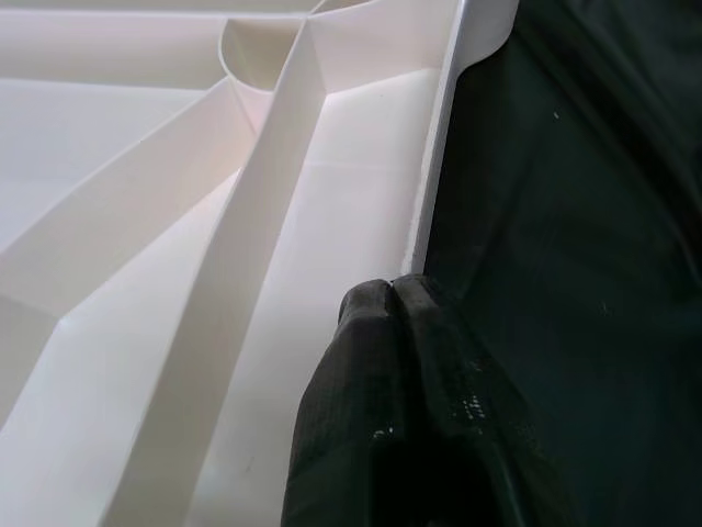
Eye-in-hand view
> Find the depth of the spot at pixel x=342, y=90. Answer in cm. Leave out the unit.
21.3
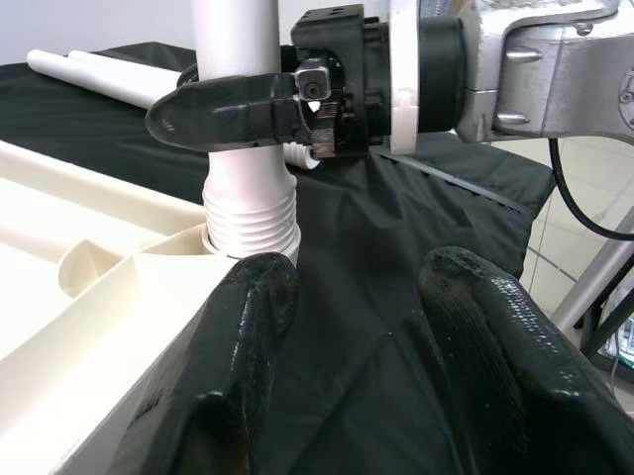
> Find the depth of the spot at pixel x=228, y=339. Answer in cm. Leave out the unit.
6.3
